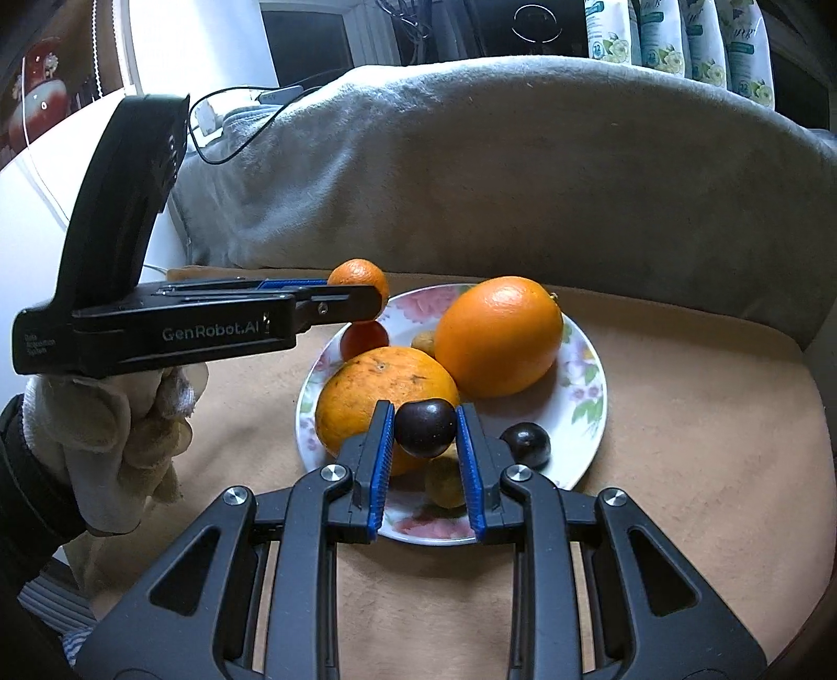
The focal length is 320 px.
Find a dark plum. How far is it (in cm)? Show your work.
Location: (425, 426)
Endpoints: (426, 399), (426, 459)
Size in the image = 459 − 399 = 60 px
Real size ≈ 2.2 cm
Depth = focal length × real size ÷ size in the image = 320 × 2.2 ÷ 60 = 11.7 cm
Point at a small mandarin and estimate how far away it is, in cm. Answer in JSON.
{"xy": [358, 275], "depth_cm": 17.5}
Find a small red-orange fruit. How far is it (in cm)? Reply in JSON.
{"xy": [363, 337], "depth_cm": 19.5}
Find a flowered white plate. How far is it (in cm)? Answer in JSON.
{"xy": [585, 414], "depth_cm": 14.7}
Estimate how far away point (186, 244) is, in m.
0.420
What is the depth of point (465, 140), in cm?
18.2
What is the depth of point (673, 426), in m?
0.144
